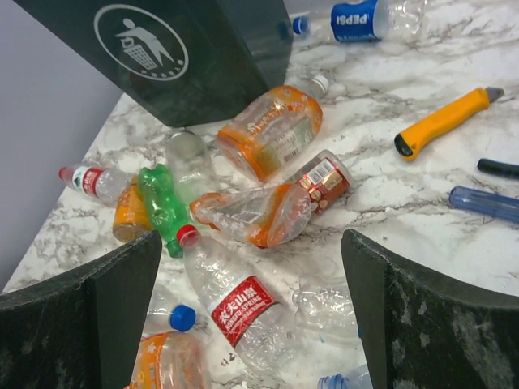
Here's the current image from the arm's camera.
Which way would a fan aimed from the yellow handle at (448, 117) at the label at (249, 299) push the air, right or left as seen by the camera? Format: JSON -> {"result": "left"}
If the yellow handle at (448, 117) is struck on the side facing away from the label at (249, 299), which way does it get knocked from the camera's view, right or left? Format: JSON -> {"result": "left"}
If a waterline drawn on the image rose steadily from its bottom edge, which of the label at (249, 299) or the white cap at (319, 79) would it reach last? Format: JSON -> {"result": "the white cap"}
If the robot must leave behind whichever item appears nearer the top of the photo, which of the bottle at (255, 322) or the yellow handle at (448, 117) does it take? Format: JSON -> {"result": "the bottle"}
